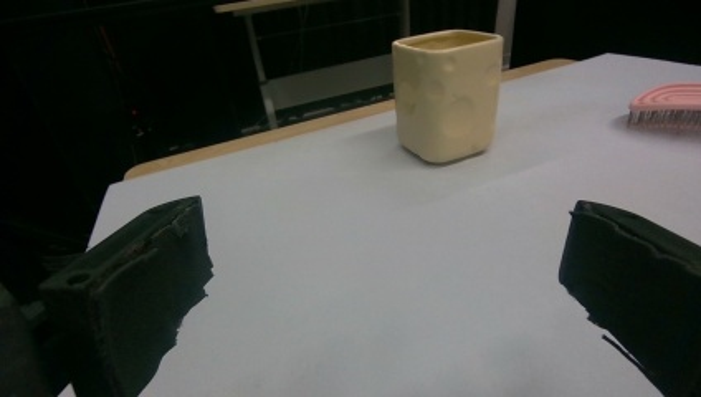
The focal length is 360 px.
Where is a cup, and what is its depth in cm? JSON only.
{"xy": [447, 62], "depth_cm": 30.2}
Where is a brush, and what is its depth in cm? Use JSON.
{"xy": [665, 108], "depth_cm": 36.2}
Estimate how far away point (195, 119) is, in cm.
170.8
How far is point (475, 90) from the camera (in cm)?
32.4
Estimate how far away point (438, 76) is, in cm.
30.9
